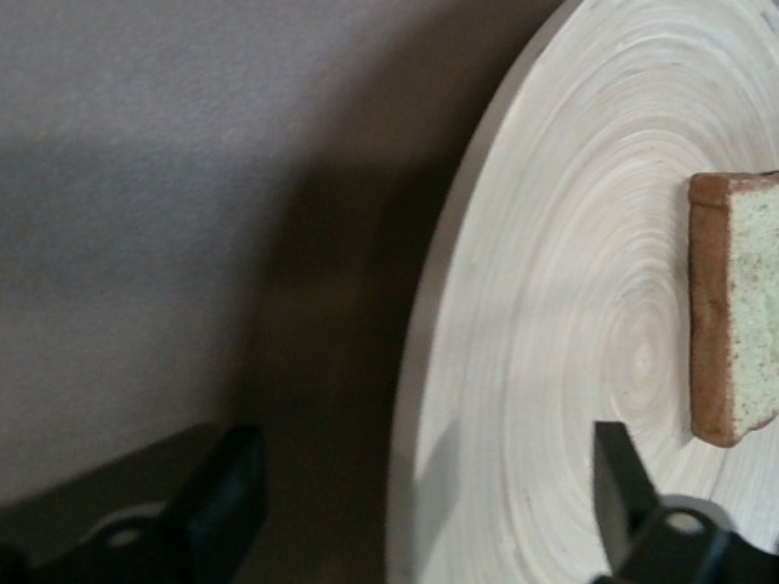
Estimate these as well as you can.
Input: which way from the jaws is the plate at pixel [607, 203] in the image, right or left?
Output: right
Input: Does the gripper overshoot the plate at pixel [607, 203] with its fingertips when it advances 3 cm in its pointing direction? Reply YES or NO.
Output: NO
